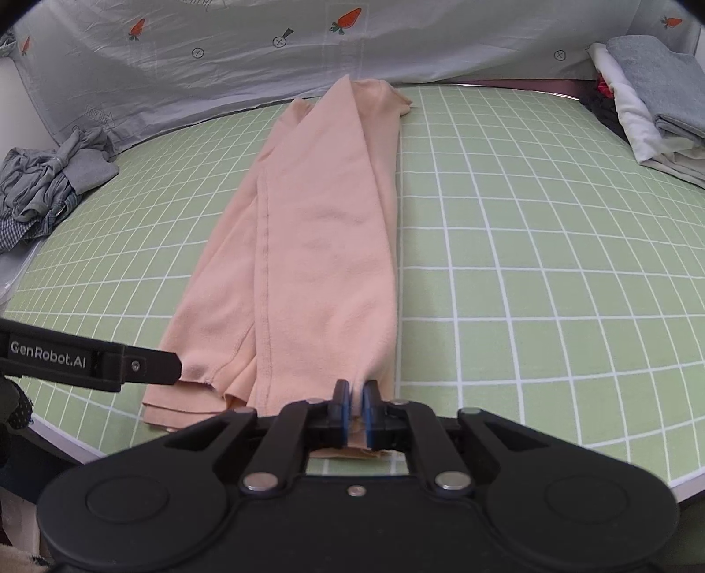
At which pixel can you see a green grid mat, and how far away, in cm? (551, 264), 23.5 centimetres
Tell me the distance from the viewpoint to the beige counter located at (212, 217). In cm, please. Not in frame.
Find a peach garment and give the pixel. (317, 247)
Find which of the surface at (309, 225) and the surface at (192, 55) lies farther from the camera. surface at (192, 55)
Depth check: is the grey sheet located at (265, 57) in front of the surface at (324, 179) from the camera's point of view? No.
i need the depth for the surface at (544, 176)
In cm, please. 30.9
